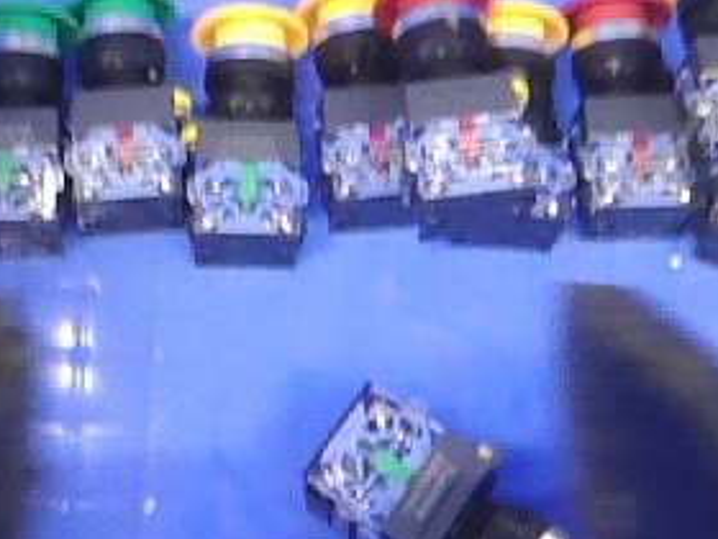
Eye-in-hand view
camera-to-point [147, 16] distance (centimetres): 39.8
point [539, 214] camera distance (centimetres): 38.4
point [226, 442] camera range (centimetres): 37.8
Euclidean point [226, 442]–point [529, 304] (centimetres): 10.2
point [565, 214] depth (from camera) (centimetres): 39.0
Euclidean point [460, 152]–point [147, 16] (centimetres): 11.6
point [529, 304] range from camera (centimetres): 40.0
